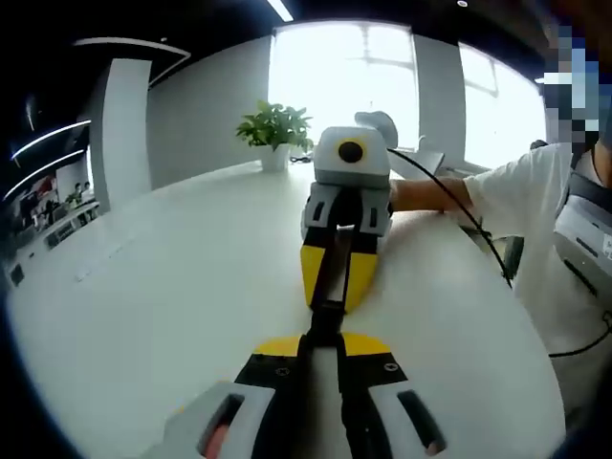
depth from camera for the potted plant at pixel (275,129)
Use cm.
80.0 cm
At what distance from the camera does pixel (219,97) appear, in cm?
193.0 cm
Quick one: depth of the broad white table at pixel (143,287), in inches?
6.0 in
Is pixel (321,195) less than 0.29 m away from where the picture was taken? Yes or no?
yes
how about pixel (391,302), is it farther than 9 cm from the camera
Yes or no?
yes
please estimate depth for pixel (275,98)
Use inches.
78.9 in
